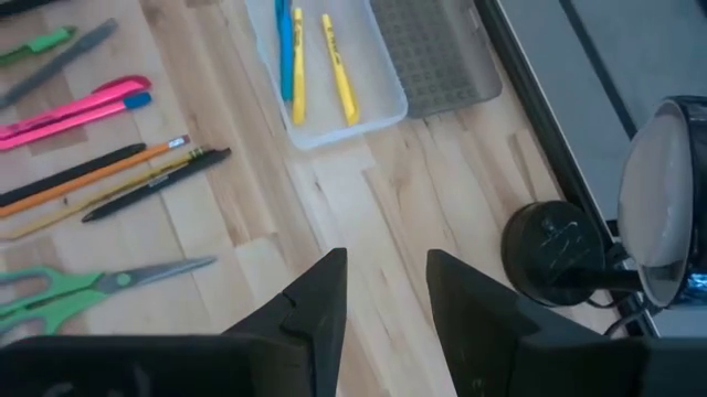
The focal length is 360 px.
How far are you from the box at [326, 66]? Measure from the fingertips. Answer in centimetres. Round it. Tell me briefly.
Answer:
The box at [326, 66] lies roughly 35cm from the fingertips.
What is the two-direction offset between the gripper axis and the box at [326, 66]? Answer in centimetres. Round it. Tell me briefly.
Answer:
Move the gripper 4cm to the left and 6cm up.
